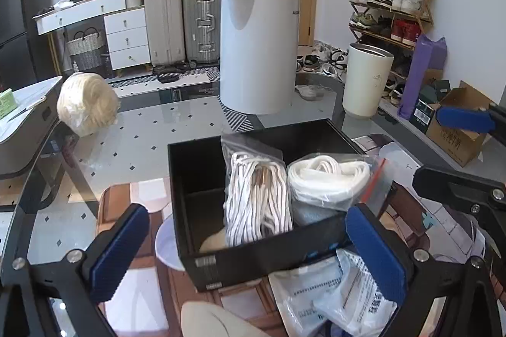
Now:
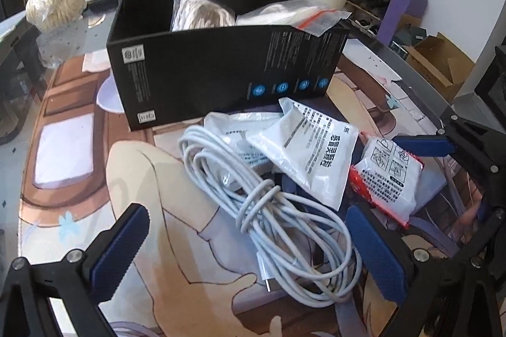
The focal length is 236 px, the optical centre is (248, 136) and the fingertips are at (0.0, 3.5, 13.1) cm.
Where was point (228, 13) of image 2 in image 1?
[279, 165]
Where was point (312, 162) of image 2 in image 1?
[363, 312]
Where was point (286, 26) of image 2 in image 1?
[344, 211]
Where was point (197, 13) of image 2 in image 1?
[251, 182]
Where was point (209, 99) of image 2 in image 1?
[270, 267]
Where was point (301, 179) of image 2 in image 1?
[353, 328]
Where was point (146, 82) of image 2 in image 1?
[216, 270]
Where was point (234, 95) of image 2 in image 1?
[293, 261]
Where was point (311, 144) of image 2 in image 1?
[362, 296]
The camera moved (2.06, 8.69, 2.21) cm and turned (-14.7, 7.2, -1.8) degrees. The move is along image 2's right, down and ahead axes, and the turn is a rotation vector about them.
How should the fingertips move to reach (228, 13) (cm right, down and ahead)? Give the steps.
Same point in image 1: (279, 165)
Lens distortion: too large to triangulate
Depth by eye ≈ 19.9 cm
Right of the camera ≈ -1.9 cm
Down from the camera ≈ -11.6 cm
Offset = (right, down, depth) − fingertips = (-1.9, -11.6, 19.9) − (0.0, 3.5, 13.1) = (-1.9, -15.1, 6.8) cm
Is that point where the fingertips would close? no
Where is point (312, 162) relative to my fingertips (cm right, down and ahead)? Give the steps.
Same point in image 1: (363, 312)
Lens distortion: too large to triangulate
Depth by eye ≈ 13.6 cm
Right of the camera = (x − centre x) × depth / focal length = (312 − 248) × 13.6 / 236 = 3.7 cm
Down from the camera = (y − centre y) × depth / focal length = (162 − 136) × 13.6 / 236 = 1.5 cm
Offset = (right, down, depth) − fingertips = (3.7, 1.5, 13.6) − (0.0, 3.5, 13.1) = (3.7, -2.0, 0.5) cm
Is that point where the fingertips would close? maybe
